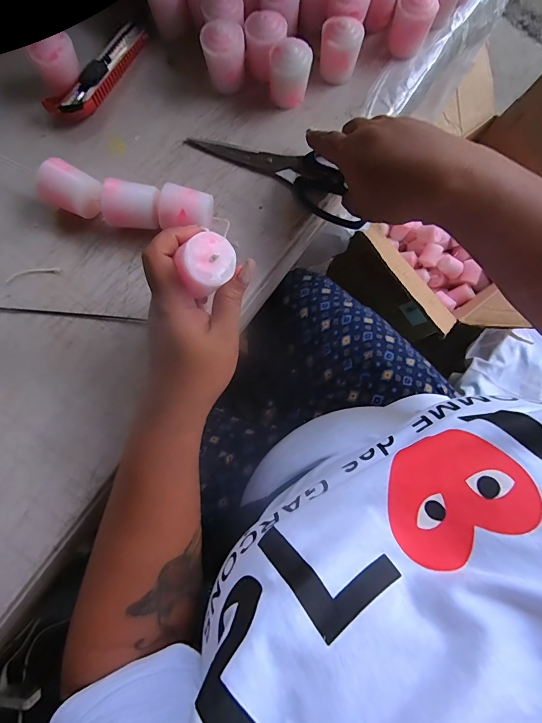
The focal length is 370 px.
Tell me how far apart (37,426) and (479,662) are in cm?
31.8

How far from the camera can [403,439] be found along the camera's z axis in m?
0.231

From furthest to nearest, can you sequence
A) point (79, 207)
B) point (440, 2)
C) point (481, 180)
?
point (440, 2)
point (79, 207)
point (481, 180)

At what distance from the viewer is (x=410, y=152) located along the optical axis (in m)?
0.242

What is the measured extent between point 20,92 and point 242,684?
1.657ft

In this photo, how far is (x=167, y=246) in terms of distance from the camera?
23.8 centimetres

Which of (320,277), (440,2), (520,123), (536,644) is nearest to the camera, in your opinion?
(536,644)

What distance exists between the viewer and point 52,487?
0.292 m

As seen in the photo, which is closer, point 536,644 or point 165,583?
point 536,644

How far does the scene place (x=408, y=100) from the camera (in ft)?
1.226

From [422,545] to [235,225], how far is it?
0.285 m

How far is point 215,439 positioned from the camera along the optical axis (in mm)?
459

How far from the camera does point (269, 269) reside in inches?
13.04

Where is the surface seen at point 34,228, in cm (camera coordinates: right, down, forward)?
(-21.4, -12.0, 33.1)

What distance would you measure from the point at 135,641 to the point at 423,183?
0.353m

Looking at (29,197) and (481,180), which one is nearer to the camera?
(481,180)

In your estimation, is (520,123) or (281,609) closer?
(281,609)

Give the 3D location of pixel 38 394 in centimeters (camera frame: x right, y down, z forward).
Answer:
(-19.2, 2.7, 30.3)

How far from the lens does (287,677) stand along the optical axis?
5.94 inches

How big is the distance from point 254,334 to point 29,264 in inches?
10.92

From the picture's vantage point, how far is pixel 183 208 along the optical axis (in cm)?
30.1

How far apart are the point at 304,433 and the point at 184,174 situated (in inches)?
11.18

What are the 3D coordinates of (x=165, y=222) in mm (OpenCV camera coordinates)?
(-87, -115, 305)
